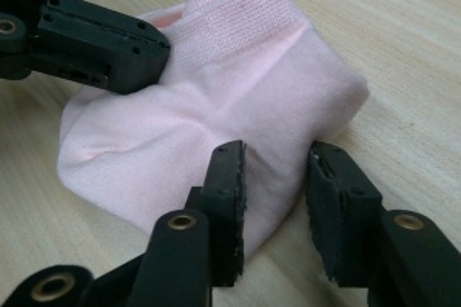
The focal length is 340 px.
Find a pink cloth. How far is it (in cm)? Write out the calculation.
Location: (258, 87)
Opposite edges: (130, 220), (293, 6)
Size in the image = sqrt((293 - 130)^2 + (220 - 6)^2) = 269 px
Actual size ≈ 7.5 cm
Distance from the camera = focal length * actual size / size in the image = 340 * 7.5 / 269 = 9.5 cm
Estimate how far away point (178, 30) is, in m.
0.12
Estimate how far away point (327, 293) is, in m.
0.10
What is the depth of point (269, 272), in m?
0.11
